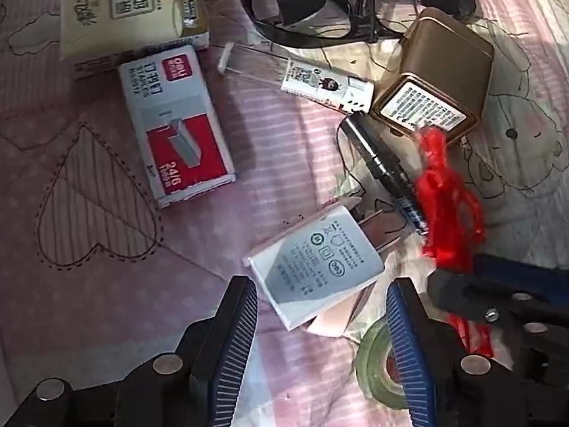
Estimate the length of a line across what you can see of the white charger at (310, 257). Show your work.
Physical size: about 3.3 cm
Opposite edges: (293, 228), (337, 303)
Apparent size = sqrt((337 - 293)^2 + (303 - 228)^2) = 87 px
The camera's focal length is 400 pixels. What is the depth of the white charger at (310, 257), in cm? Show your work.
Depth = focal length * physical size / apparent size = 400 * 3.3 / 87 = 15.2 cm
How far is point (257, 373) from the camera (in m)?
0.162
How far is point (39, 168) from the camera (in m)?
0.159
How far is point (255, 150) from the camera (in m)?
0.189
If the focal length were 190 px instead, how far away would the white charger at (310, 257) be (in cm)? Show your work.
Depth = focal length * physical size / apparent size = 190 * 3.3 / 87 = 7.2 cm
